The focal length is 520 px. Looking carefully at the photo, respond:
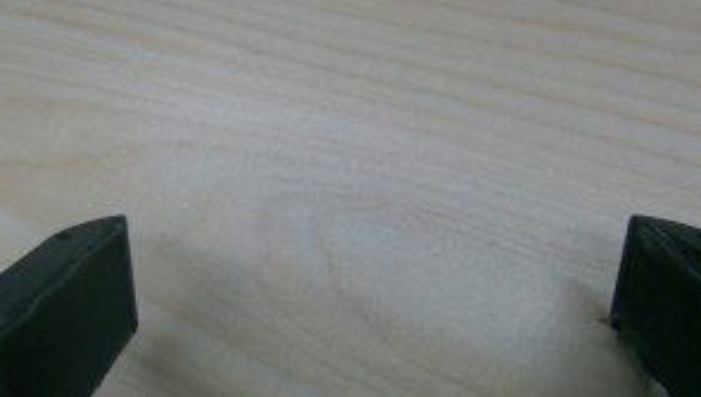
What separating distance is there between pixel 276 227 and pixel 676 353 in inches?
2.94

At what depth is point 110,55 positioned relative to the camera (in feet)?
0.46

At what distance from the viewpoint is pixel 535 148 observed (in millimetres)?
120

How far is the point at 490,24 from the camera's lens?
0.14 meters

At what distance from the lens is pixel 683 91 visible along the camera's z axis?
127mm

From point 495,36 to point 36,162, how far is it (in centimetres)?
12.2

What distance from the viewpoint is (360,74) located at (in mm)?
133

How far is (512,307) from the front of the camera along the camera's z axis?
4.05 inches

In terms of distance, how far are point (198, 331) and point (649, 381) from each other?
85 millimetres

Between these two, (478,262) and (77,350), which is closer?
(77,350)

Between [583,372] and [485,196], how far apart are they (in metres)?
0.04

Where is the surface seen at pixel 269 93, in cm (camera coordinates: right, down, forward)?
(-2.1, -2.7, 13.2)

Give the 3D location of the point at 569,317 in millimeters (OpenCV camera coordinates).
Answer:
(42, 23, 102)

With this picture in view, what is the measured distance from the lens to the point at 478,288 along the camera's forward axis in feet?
0.34

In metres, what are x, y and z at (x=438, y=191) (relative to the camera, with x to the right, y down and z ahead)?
(0.019, -0.002, 0.116)

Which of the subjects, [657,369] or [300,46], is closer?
[657,369]

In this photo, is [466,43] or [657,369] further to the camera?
[466,43]

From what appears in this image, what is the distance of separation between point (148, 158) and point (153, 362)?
5.0 cm

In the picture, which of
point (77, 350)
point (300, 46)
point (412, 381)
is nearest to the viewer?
point (77, 350)

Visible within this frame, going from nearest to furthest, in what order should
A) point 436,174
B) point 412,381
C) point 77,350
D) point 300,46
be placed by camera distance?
point 77,350, point 412,381, point 436,174, point 300,46

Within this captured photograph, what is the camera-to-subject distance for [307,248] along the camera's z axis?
0.11 metres

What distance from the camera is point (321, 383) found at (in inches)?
3.80

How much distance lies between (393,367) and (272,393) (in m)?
0.02
